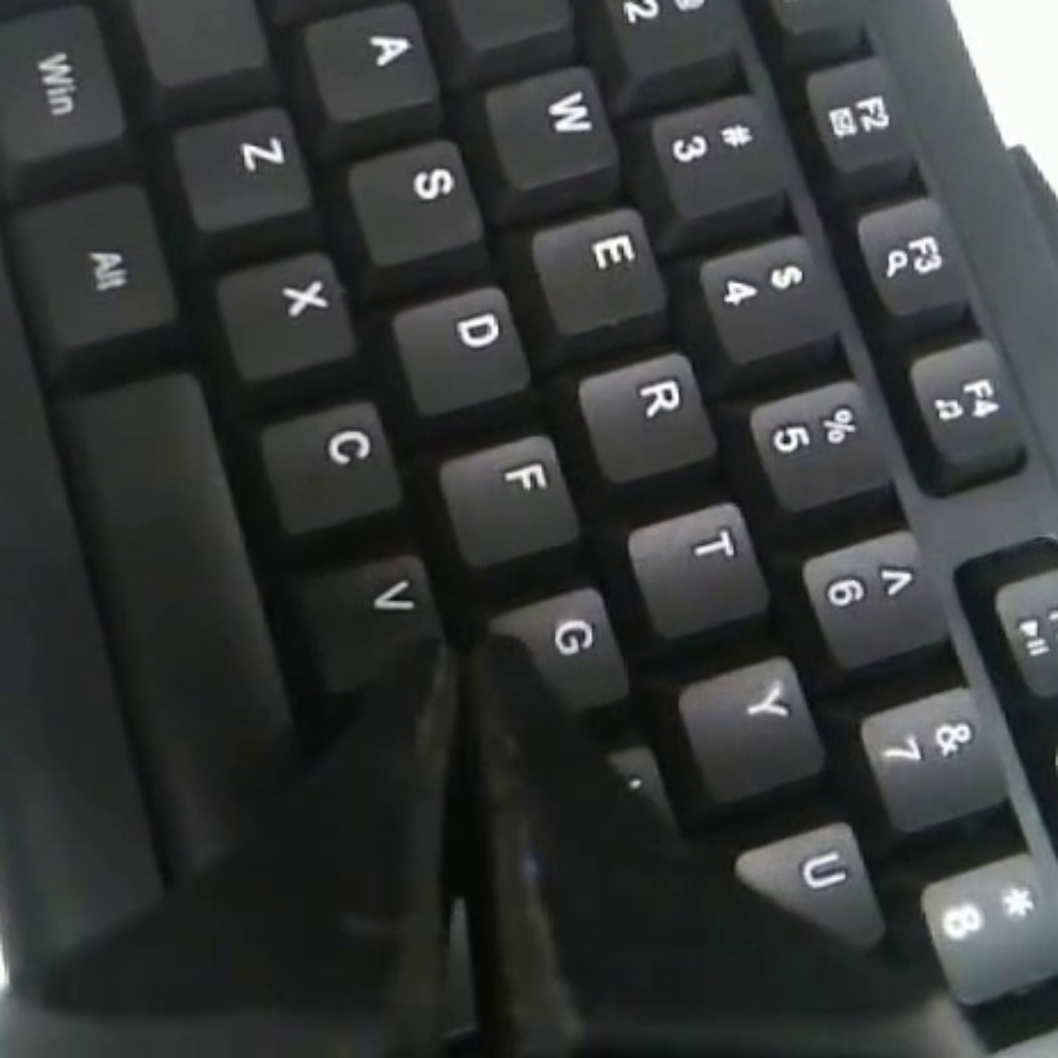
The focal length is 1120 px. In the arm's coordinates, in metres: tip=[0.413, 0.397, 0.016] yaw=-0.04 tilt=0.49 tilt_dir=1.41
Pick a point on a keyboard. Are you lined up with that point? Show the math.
Keyboard: at (350, 314)
Going straight down, the gripper lands at: (455, 770)
Error right in the picture ≈ -0.013 m
Error up in the picture ≈ 0.054 m
Picture right, in the arm's axes = (cos(yaw), sin(yaw)) = (cos(-0.04), sin(-0.04)) = (0.999, -0.040)
Picture up, in the arm's axes = (-sin(yaw), cos(yaw)) = (0.040, 0.999)
Move = error right · picture right + error up · picture up = -0.013 · (0.999, -0.040) + 0.054 · (0.040, 0.999) = (-0.011, 0.054) m
Target = tip + move = (0.413, 0.397) + (-0.011, 0.054) = (0.402, 0.451) m
Length of the move = √((-0.011)² + 0.054²) = 0.055 m
Lined up (within 0.02 m)? 0.055 ≥ 0.02, so no
